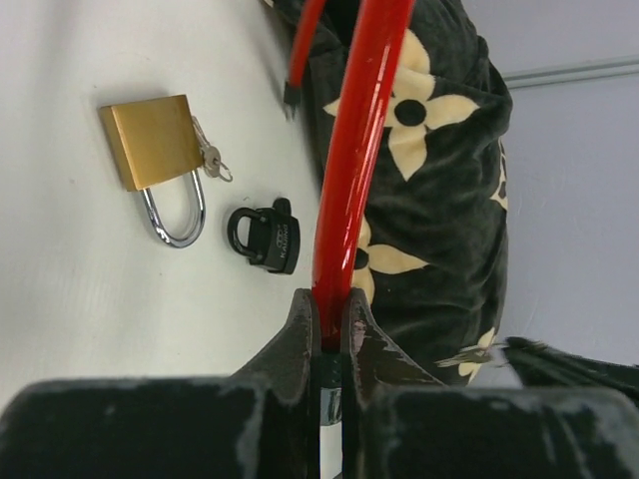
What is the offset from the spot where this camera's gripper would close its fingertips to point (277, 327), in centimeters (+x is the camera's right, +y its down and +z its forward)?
(-4.7, 7.0, 28.6)

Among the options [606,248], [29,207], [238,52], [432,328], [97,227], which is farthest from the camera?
[606,248]

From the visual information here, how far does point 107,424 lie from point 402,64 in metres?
0.46

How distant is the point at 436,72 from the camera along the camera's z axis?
461 mm

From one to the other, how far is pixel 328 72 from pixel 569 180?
626 mm

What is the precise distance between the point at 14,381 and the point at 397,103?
39.3 cm

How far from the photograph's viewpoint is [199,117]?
0.33m

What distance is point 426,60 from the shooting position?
1.470 ft

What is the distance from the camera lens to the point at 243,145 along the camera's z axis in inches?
15.16

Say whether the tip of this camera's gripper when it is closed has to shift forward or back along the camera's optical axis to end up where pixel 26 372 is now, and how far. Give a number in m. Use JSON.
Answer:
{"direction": "forward", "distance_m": 0.064}

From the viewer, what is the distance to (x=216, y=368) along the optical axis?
34.9 cm

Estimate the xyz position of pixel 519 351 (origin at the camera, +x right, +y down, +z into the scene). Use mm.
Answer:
(129, 72, 271)

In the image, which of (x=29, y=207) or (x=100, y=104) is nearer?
(x=29, y=207)

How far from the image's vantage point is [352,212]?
106 millimetres

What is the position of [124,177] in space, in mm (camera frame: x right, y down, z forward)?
(-115, -37, 260)

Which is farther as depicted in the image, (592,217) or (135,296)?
(592,217)

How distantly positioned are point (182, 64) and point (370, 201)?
0.28 m

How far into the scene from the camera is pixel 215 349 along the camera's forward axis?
1.133 feet

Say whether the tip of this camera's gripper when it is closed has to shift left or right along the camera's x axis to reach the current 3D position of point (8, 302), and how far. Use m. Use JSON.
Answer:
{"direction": "left", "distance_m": 0.150}

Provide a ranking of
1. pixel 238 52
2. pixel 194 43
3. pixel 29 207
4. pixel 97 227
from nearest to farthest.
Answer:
pixel 29 207 < pixel 97 227 < pixel 194 43 < pixel 238 52

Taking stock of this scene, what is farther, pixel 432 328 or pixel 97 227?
pixel 432 328

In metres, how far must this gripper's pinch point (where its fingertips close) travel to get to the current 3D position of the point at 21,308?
0.16

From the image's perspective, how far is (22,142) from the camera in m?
0.21

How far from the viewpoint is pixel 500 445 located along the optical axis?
0.102 ft

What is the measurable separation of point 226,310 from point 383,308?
0.27 metres

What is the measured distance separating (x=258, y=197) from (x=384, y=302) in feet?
0.82

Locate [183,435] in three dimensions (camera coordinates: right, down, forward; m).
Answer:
(-0.010, 0.015, 0.033)
